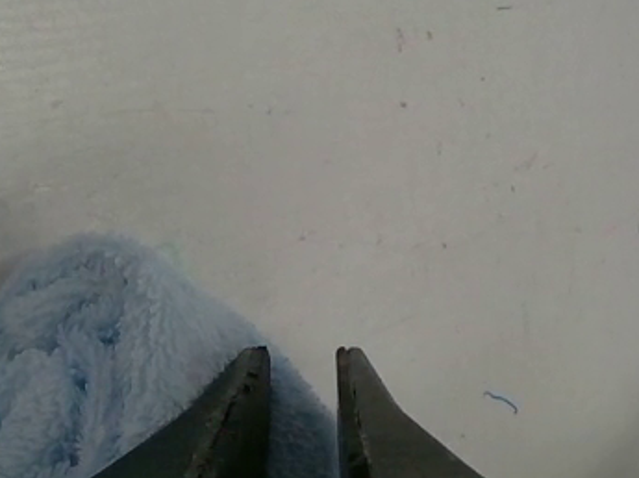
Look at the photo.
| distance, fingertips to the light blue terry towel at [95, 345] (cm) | 4.1 |
